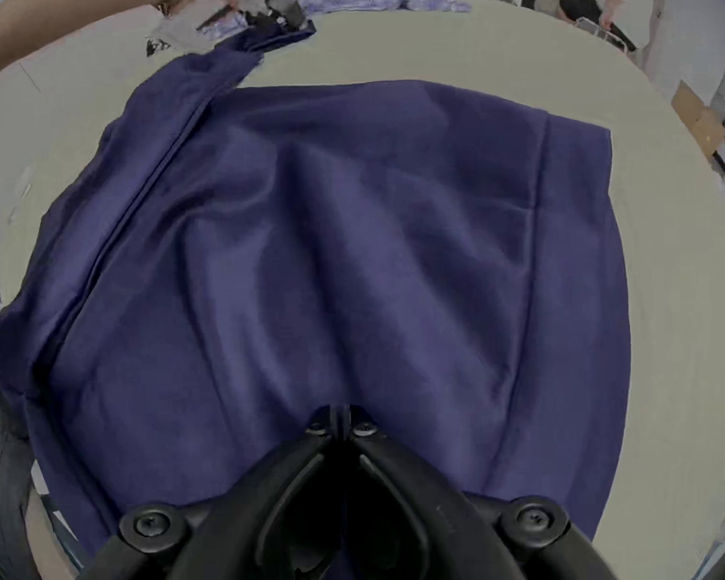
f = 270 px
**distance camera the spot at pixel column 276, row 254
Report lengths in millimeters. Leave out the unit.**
136

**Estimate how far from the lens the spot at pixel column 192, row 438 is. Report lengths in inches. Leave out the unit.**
4.1

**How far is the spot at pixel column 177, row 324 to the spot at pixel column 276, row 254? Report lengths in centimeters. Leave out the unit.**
6.8

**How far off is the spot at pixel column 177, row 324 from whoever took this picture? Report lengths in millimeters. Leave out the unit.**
126

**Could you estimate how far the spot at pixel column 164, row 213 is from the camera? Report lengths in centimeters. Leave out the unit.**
14.9

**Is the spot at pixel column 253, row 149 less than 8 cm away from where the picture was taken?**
No.

